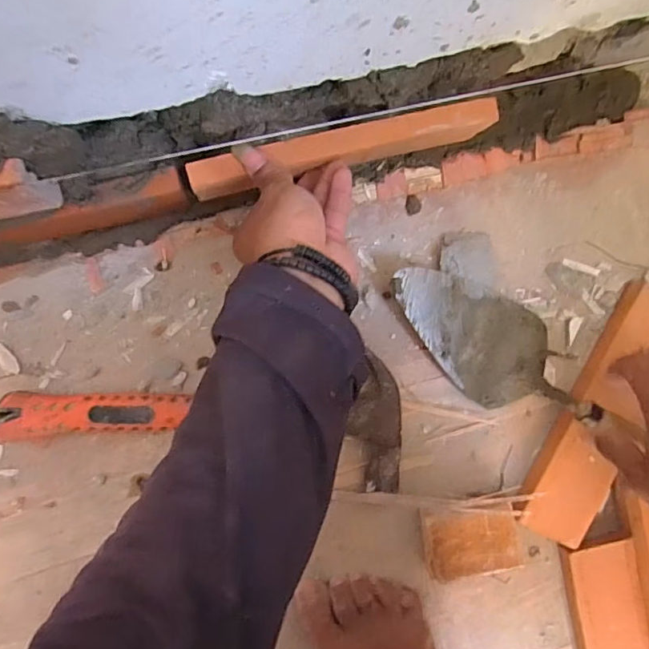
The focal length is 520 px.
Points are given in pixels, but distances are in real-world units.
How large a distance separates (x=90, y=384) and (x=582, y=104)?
18.71 inches

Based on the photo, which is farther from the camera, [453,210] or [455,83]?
[453,210]

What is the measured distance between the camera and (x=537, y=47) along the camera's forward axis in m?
0.403

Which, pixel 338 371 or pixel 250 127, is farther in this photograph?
pixel 250 127

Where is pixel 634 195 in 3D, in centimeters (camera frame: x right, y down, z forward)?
(26.8, -11.2, 44.9)

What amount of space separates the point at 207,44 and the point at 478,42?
0.175 meters

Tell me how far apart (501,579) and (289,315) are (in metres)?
0.338

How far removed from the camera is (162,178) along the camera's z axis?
1.203 feet

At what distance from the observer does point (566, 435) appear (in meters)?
0.442

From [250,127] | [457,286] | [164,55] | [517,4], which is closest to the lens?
[164,55]

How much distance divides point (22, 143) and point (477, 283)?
0.335 metres

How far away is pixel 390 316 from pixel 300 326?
0.184 meters

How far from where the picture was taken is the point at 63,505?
0.426 meters

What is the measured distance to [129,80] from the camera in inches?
11.13

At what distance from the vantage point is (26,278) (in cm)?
41.6

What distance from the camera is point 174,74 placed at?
28.6 cm

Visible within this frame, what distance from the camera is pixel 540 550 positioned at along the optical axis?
1.501ft

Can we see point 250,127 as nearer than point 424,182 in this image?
Yes

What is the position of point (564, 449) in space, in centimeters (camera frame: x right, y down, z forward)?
(20.3, 10.6, 44.2)

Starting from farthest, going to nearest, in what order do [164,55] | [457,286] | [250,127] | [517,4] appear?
[457,286]
[250,127]
[517,4]
[164,55]

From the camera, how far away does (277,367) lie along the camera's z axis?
0.256 metres

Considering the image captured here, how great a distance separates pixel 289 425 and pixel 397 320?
0.213 meters

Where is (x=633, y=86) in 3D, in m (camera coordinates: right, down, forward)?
(0.266, -0.205, 0.446)
